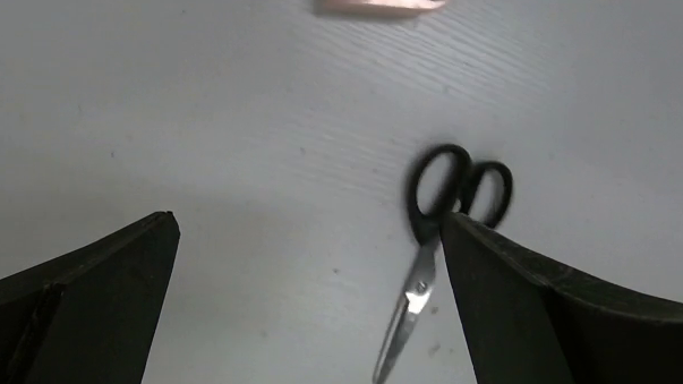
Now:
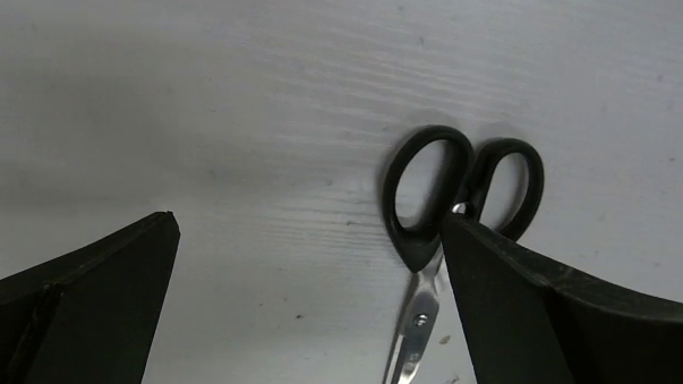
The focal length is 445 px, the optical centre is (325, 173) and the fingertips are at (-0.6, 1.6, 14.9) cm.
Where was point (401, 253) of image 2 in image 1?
[415, 230]
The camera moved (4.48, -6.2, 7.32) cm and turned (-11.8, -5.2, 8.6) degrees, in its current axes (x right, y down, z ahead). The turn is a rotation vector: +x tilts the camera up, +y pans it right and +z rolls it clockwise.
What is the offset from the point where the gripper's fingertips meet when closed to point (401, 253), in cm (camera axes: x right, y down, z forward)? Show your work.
Match in image 1: (415, 230)
Lens distortion: small
Corrected for the turn = (415, 230) rotated by (11.8, 5.2, -8.6) degrees = (458, 121)
Parallax in y = 121 - 253 = -132 px
Pixels from centre = 121 - 173 = -52 px
Depth = (focal length * move down - pixels from centre * move ahead) / parallax = (445 * (-6.2) - (-52) * 7.32) / (-132) = (-2759 - (-380.64)) / (-132) = -2378.36 / (-132) = 18.0 cm
Right of the camera = (x - centre x) * depth / focal length = (401 - 325) * 18.0 / 445 = 3.1 cm
Down from the camera = (y - centre y) * depth / focal length = (253 - 173) * 18.0 / 445 = 3.2 cm
Offset = (right, down, depth) - fingertips = (3.1, 3.2, 18.0) - (-0.6, 1.6, 14.9) = (3.7, 1.6, 3.1) cm
Between the fingers? no
